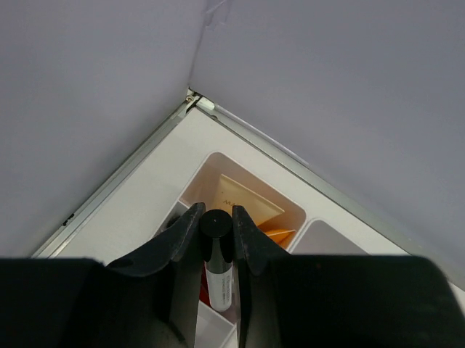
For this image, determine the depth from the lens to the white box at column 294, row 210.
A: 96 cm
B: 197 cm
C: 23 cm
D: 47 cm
C
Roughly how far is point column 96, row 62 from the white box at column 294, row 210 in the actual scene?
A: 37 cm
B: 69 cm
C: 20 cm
C
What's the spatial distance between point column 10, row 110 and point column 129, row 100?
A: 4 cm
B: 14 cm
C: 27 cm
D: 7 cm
B
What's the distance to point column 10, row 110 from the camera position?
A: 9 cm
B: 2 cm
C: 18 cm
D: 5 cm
C
